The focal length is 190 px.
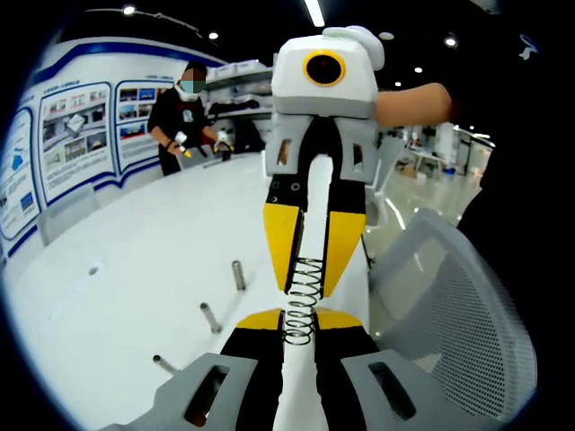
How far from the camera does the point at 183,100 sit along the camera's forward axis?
3.403 feet

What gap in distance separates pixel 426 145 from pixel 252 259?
6.505 meters

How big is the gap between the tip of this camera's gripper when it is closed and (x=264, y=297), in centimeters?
19.0

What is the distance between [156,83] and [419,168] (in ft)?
20.070

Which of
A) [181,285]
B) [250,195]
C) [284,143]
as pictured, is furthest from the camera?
[250,195]

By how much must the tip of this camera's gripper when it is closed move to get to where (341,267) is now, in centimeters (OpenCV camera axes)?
(2.3, -3.3, -1.9)

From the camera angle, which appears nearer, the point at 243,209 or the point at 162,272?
the point at 162,272

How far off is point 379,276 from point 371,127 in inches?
10.53

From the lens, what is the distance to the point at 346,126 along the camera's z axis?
0.416 ft

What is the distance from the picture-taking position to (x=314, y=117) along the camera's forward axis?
13.2 centimetres

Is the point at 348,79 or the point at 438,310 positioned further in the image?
the point at 438,310

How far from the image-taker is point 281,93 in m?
0.115

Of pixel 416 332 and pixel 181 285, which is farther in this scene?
pixel 181 285

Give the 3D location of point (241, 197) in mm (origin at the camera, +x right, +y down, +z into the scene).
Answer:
(-190, -85, 687)

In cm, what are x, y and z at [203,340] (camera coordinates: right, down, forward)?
(-12.3, 16.7, 20.4)

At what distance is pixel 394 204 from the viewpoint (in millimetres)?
2409

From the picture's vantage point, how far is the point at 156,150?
1.905 metres

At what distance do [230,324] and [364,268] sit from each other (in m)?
0.263

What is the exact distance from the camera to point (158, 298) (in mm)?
254

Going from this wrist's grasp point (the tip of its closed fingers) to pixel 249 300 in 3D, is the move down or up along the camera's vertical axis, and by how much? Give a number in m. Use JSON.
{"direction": "down", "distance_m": 0.070}

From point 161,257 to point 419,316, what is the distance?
0.500 m

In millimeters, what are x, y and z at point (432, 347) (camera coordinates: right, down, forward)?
(172, 157, 145)

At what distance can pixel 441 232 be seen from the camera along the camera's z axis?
21.6 cm

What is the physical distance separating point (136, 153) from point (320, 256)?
8.014 feet

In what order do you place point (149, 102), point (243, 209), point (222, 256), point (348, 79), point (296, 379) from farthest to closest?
point (149, 102) > point (243, 209) > point (222, 256) > point (296, 379) > point (348, 79)

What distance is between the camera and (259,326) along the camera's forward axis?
0.265ft

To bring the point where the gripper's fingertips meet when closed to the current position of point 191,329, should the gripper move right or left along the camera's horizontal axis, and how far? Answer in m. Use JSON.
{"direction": "left", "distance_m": 0.150}
